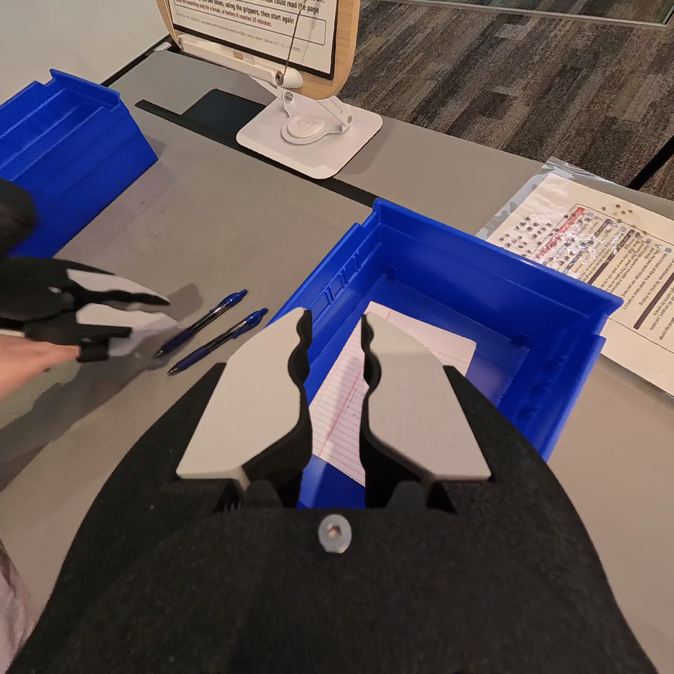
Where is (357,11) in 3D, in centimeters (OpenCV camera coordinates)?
(1.9, -29.0, 25.2)

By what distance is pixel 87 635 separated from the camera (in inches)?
1.49

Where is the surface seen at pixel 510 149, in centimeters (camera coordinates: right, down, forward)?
(83.3, -90.2, 135.7)

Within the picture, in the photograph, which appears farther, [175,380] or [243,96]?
[243,96]

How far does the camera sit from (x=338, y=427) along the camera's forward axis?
0.963ft

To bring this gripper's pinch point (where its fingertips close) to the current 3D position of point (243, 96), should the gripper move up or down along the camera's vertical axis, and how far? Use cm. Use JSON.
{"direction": "up", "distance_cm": 46.6}

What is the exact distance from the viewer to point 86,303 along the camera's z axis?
282 mm

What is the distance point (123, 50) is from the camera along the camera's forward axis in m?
2.173

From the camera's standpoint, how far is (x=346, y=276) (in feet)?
0.949

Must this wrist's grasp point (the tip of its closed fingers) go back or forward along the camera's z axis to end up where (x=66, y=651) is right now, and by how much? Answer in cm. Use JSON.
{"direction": "back", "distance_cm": 10.6}

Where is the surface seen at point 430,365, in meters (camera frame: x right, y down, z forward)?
(0.031, 0.010, 0.093)

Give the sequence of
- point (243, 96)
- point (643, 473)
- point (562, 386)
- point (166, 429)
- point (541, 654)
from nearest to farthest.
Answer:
point (541, 654) → point (166, 429) → point (562, 386) → point (643, 473) → point (243, 96)

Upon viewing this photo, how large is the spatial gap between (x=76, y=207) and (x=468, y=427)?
637mm

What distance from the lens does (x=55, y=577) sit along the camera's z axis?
28.0cm

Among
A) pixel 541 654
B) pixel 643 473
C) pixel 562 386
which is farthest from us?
pixel 643 473

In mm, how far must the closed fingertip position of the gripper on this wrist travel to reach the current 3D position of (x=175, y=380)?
289

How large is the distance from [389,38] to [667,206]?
2421 millimetres

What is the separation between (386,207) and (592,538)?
1.100 ft

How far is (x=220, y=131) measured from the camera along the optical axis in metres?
0.527

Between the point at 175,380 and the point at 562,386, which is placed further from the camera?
the point at 175,380

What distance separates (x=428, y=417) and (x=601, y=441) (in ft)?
0.960

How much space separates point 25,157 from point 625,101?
7.459 ft

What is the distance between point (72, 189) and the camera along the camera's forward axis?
0.440m

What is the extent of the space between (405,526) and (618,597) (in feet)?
1.028

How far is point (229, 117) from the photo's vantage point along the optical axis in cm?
53.9

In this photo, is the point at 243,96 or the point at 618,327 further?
the point at 243,96

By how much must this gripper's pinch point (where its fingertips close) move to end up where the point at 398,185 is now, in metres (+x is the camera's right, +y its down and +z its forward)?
(0.091, -0.210, 0.269)
